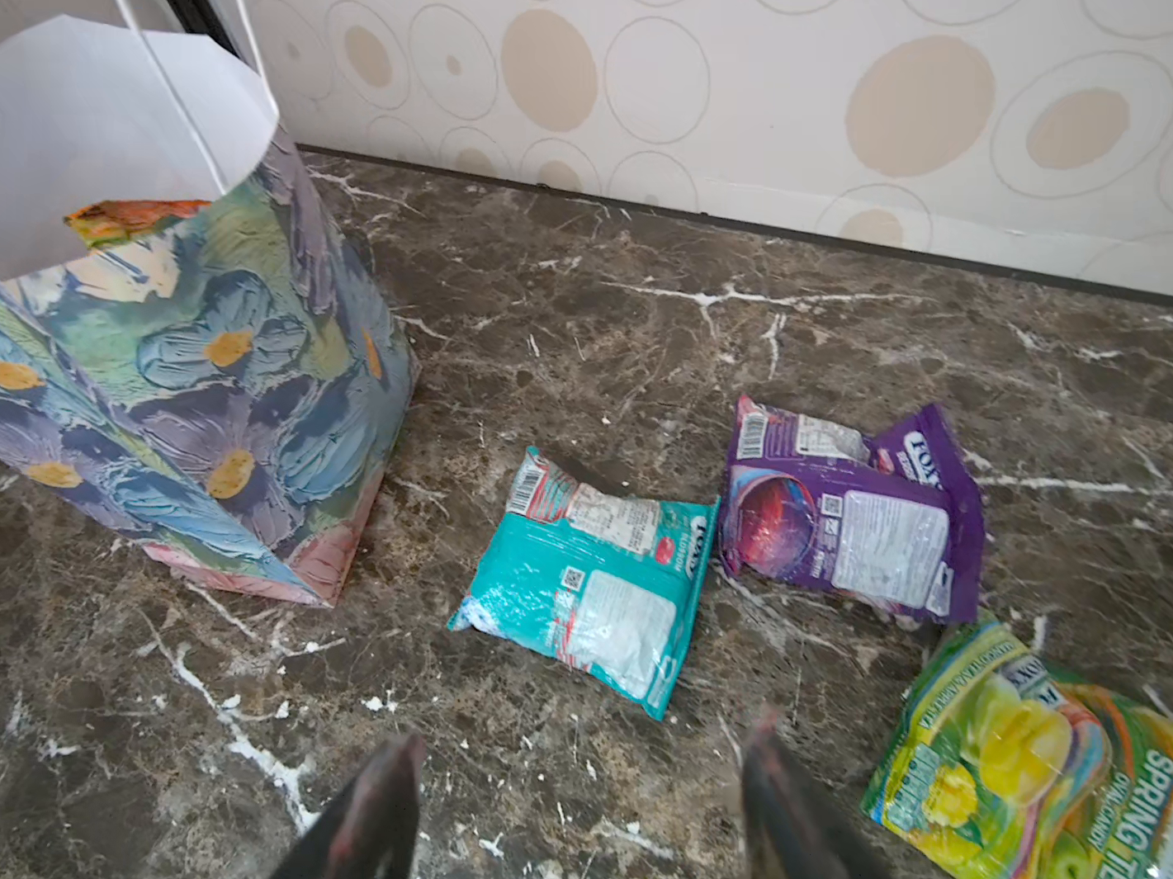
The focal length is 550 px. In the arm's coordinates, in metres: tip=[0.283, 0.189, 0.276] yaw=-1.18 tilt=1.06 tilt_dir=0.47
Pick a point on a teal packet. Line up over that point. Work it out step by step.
Teal packet: pixel (592, 566)
Where the gripper would land: (638, 824)
Error right in the picture ≈ -0.021 m
Error up in the picture ≈ 0.128 m
Picture right, in the arm's axes = (cos(yaw), sin(yaw)) = (cos(-1.18), sin(-1.18)) = (0.381, -0.925)
Picture up, in the arm's axes = (-sin(yaw), cos(yaw)) = (0.925, 0.381)
Move = error right × picture right + error up × picture up = -0.021 × (0.381, -0.925) + 0.128 × (0.925, 0.381) = (0.110, 0.068) m
Target = tip + move = (0.283, 0.189) + (0.110, 0.068) = (0.393, 0.257) m
Length of the move = √(0.110² + 0.068²) = 0.129 m
Lined up to begin with (within 0.02 m)? 0.129 ≥ 0.02, so no
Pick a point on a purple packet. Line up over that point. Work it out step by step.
Purple packet: pixel (834, 525)
Where the gripper would land: (638, 824)
Error right in the picture ≈ 0.129 m
Error up in the picture ≈ 0.146 m
Picture right, in the arm's axes = (cos(yaw), sin(yaw)) = (cos(-1.18), sin(-1.18)) = (0.381, -0.925)
Picture up, in the arm's axes = (-sin(yaw), cos(yaw)) = (0.925, 0.381)
Move = error right × picture right + error up × picture up = 0.129 × (0.381, -0.925) + 0.146 × (0.925, 0.381) = (0.184, -0.064) m
Target = tip + move = (0.283, 0.189) + (0.184, -0.064) = (0.467, 0.125) m
Length of the move = √(0.184² + (-0.064)²) = 0.195 m
Lined up to begin with (within 0.02 m)? 0.195 ≥ 0.02, so no
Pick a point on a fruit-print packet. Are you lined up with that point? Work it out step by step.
Fruit-print packet: pixel (1066, 800)
Where the gripper would land: (638, 824)
Error right in the picture ≈ 0.213 m
Error up in the picture ≈ 0.011 m
Picture right, in the arm's axes = (cos(yaw), sin(yaw)) = (cos(-1.18), sin(-1.18)) = (0.381, -0.925)
Picture up, in the arm's axes = (-sin(yaw), cos(yaw)) = (0.925, 0.381)
Move = error right × picture right + error up × picture up = 0.213 × (0.381, -0.925) + 0.011 × (0.925, 0.381) = (0.091, -0.193) m
Target = tip + move = (0.283, 0.189) + (0.091, -0.193) = (0.374, -0.004) m
Length of the move = √(0.091² + (-0.193)²) = 0.213 m
Lined up (within 0.02 m)? 0.213 ≥ 0.02, so no
